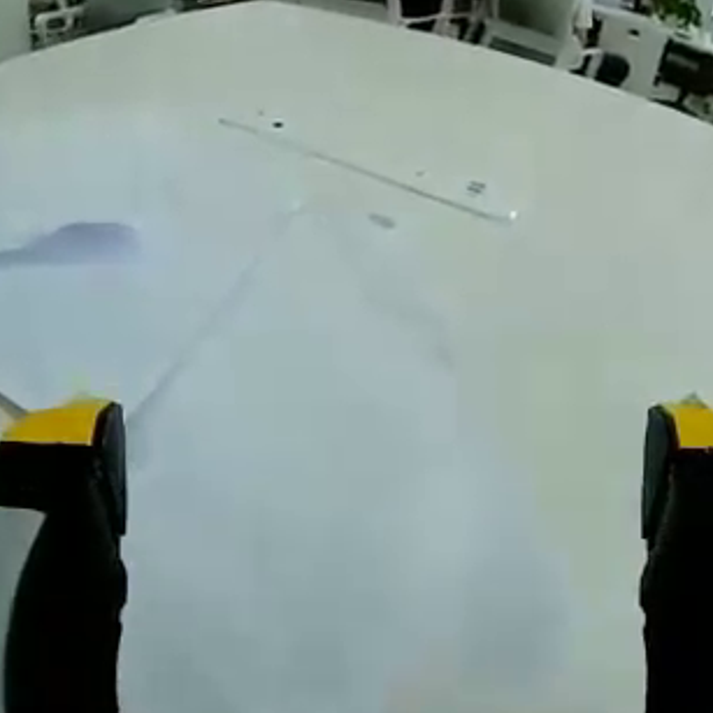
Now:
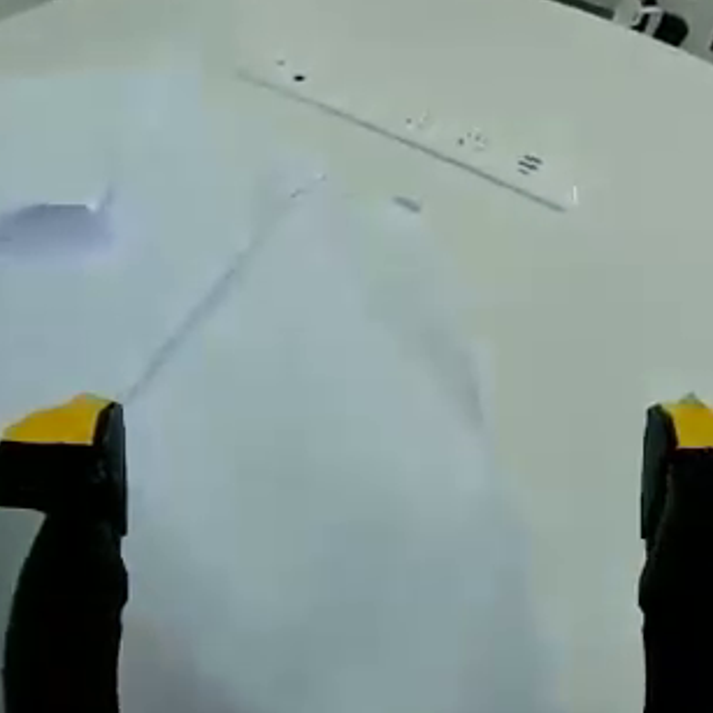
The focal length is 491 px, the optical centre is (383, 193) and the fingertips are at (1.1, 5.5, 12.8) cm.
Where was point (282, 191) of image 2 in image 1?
[275, 216]
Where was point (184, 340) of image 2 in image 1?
[199, 347]
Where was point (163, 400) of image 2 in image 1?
[179, 401]
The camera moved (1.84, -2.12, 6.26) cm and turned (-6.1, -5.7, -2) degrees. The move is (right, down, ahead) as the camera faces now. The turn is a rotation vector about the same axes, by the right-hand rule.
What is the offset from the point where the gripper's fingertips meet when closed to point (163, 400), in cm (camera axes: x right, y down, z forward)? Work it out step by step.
Match in image 1: (179, 401)
Lens distortion: too large to triangulate
Estimated depth ≈ 16.5 cm
Right of the camera ≈ -8.6 cm
Down from the camera ≈ 8.1 cm
Offset = (right, down, depth) − fingertips = (-8.6, 8.1, 16.5) − (1.1, 5.5, 12.8) = (-9.7, 2.6, 3.7) cm
Would closing now pinch that exact spot? no
